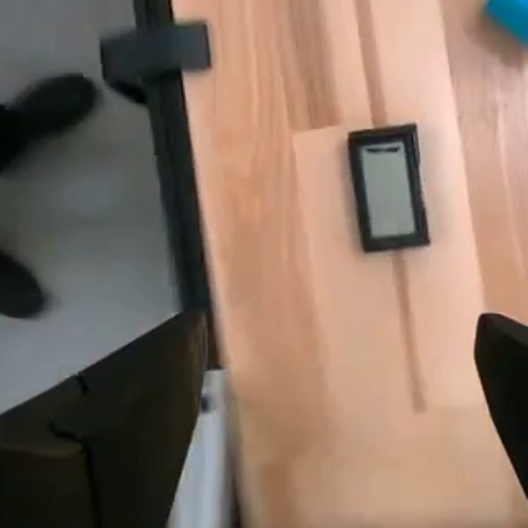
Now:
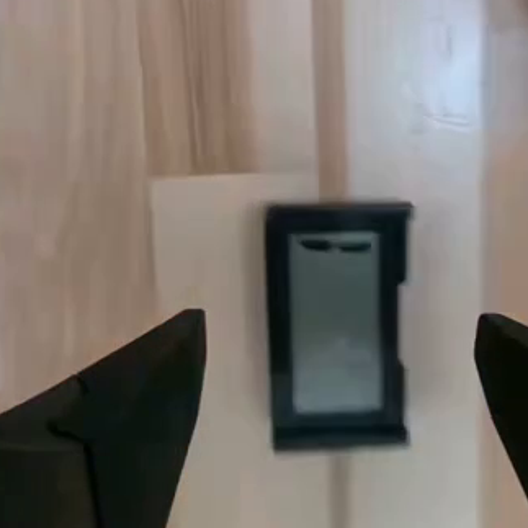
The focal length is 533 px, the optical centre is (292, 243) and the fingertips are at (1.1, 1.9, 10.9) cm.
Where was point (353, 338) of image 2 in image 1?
[398, 198]
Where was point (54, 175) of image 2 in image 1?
[247, 140]
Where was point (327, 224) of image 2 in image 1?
[377, 139]
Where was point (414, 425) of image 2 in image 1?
[433, 236]
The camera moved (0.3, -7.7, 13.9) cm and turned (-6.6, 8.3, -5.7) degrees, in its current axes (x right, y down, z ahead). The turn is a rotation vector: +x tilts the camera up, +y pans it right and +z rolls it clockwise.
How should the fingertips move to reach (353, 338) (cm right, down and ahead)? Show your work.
In image 1: (398, 198)
Lens distortion: small
Without the rotation = (398, 198) rotated by (6.6, -8.3, 5.7) degrees = (327, 144)
Parallax in y = 144 - 338 = -194 px
Pixels from centre = 144 - 243 = -99 px
Depth = (focal length * move down - pixels from centre * move ahead) / parallax = (533 * (-7.7) - (-99) * 13.9) / (-194) = (-4104.1 - (-1376.1)) / (-194) = -2728 / (-194) = 14.1 cm
Right of the camera = (x - centre x) * depth / focal length = (353 - 292) * 14.1 / 533 = 1.6 cm
Down from the camera = (y - centre y) * depth / focal length = (338 - 243) * 14.1 / 533 = 2.5 cm
From the fingertips = (right, down, depth) - fingertips = (1.6, 2.5, 14.1) - (1.1, 1.9, 10.9) = (0.5, 0.6, 3.2) cm
Between the fingers? no
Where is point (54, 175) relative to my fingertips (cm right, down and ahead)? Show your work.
In image 1: (247, 140)
Lens distortion: small
Without the rotation = (247, 140) rotated by (6.6, -8.3, 5.7) degrees = (179, 63)
Parallax in x = 179 - 54 = 125 px
Pixels from centre = 179 - 292 = -113 px
Depth = (focal length * move right - pixels from centre * move ahead) / parallax = (533 * 0.3 - (-113) * 13.9) / 125 = (159.9 - (-1570.7)) / 125 = 1730.6 / 125 = 13.8 cm
Right of the camera = (x - centre x) * depth / focal length = (54 - 292) * 13.8 / 533 = -6.2 cm
Down from the camera = (y - centre y) * depth / focal length = (175 - 243) * 13.8 / 533 = -1.8 cm
From the fingertips = (right, down, depth) - fingertips = (-6.2, -1.8, 13.8) - (1.1, 1.9, 10.9) = (-7.3, -3.7, 2.9) cm
Between the fingers? no
